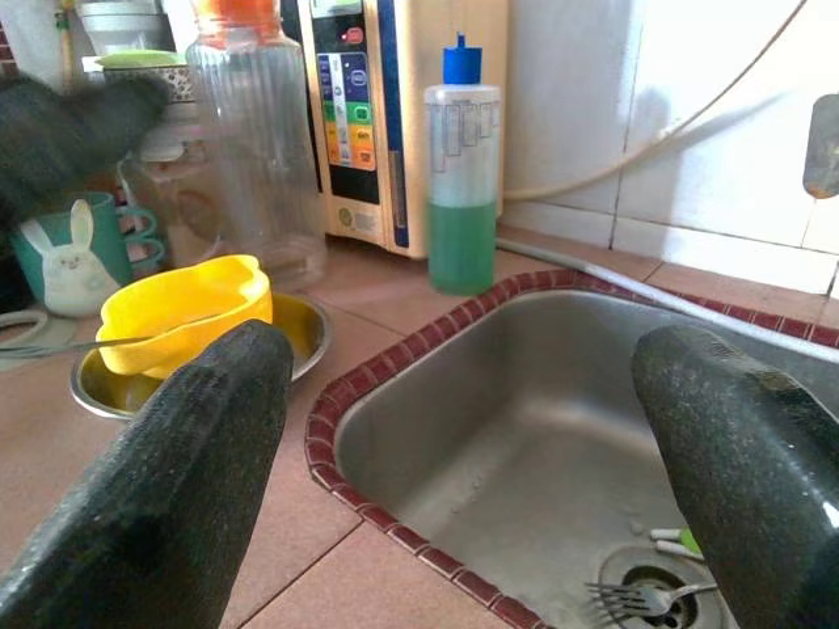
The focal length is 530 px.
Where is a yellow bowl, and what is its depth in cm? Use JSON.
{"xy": [184, 308], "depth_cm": 39.2}
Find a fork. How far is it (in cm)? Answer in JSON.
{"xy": [631, 598], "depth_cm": 37.8}
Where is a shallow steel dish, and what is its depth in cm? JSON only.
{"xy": [303, 330], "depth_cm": 38.6}
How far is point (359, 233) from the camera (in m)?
0.53
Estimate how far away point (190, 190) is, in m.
0.47
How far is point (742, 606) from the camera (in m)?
0.07
